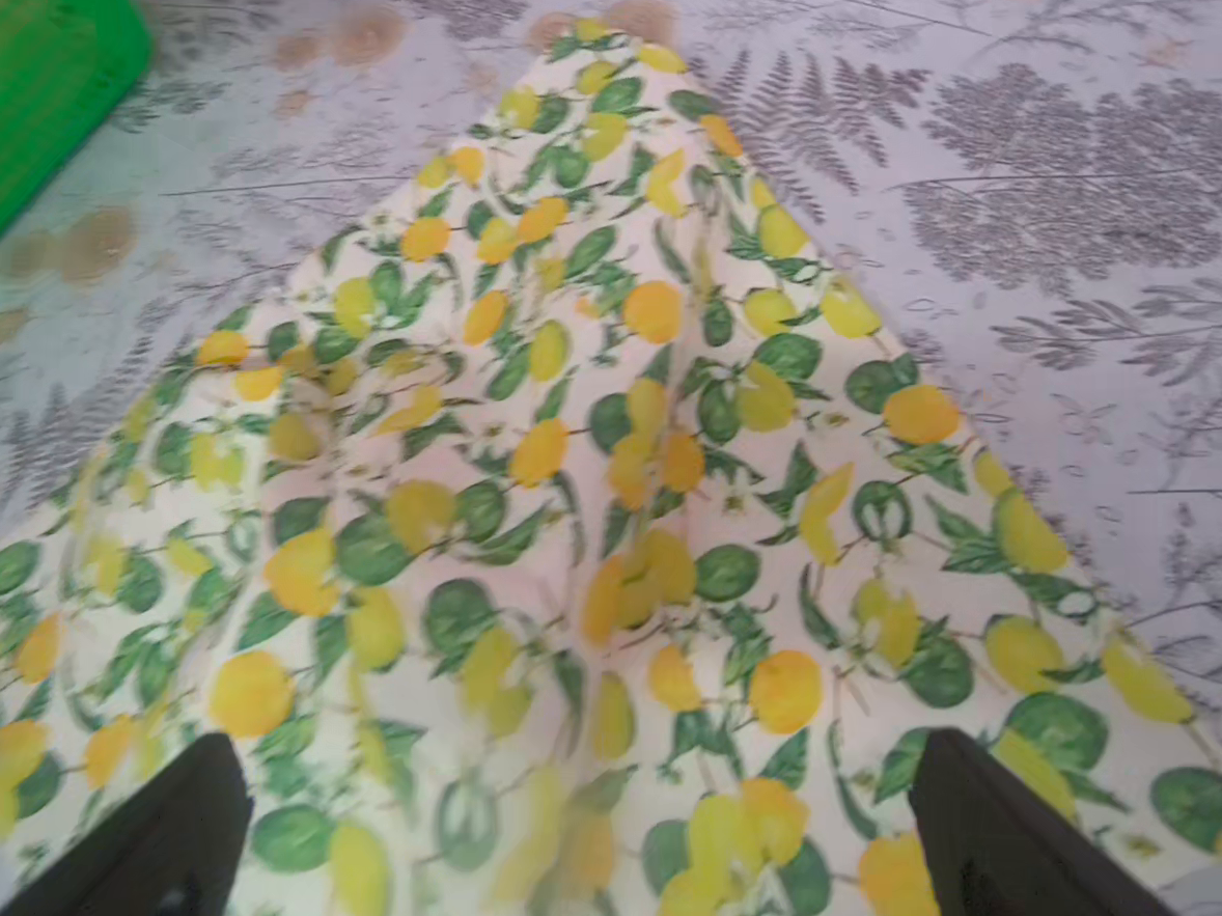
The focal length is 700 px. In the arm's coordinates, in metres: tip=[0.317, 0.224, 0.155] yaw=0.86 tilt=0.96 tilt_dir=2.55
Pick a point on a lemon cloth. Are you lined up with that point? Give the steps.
Lemon cloth: pixel (555, 529)
Where the gripper would land if lowered straight down: (660, 776)
Offset right in the image ≈ -0.026 m
Offset up in the image ≈ 0.063 m
Image right, in the arm's axes = (cos(yaw), sin(yaw)) = (cos(0.86), sin(0.86)) = (0.652, 0.758)
Image up, in the arm's axes = (-sin(yaw), cos(yaw)) = (-0.758, 0.652)
Move = offset right * image right + offset up * image up = -0.026 * (0.652, 0.758) + 0.063 * (-0.758, 0.652) = (-0.065, 0.021) m
Goal = tip + move = (0.317, 0.224) + (-0.065, 0.021) = (0.252, 0.245) m
Distance to move = sqrt((-0.065)^2 + 0.021^2) = 0.068 m
Lined up (within 0.02 m)? 0.068 >= 0.02, so no
